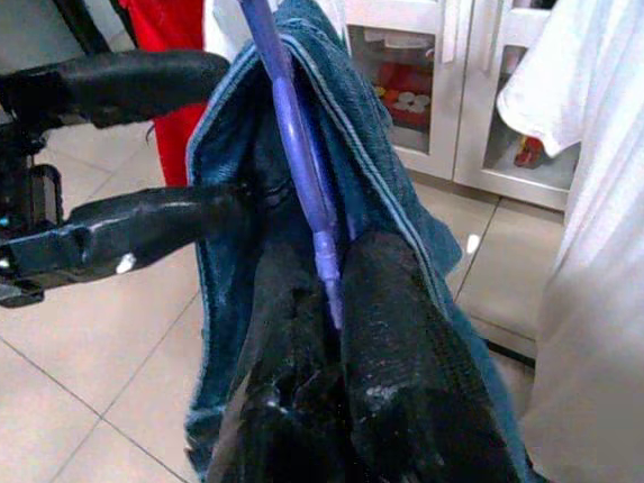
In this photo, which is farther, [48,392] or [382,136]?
[48,392]

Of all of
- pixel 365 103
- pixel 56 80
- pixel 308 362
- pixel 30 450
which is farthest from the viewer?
pixel 30 450

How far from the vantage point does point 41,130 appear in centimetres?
17.1

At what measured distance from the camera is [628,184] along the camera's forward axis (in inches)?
13.79

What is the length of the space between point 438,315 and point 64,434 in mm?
961

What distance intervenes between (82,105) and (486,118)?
772 mm

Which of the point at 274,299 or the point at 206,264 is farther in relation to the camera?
the point at 206,264

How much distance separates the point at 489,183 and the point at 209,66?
83.8 cm

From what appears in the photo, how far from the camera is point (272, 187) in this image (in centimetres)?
13.3

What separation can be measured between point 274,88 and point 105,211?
2.65 inches

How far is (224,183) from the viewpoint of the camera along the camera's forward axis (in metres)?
0.129

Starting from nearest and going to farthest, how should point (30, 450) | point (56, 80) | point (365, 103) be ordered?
point (365, 103), point (56, 80), point (30, 450)

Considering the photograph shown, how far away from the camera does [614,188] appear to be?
0.366 metres

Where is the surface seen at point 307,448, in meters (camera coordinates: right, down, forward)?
(-0.002, 0.026, 0.057)

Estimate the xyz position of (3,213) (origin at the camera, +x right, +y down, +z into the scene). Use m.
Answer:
(-0.093, -0.008, 0.130)

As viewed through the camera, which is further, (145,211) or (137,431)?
(137,431)

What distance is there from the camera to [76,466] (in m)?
0.803

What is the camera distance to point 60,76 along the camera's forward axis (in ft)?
0.546

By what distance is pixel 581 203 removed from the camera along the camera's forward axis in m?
0.404

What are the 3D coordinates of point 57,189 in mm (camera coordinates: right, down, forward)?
(-94, -19, 157)

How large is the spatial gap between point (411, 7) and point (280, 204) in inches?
29.35

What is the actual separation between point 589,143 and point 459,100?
44.4cm

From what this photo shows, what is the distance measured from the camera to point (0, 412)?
83.2 centimetres
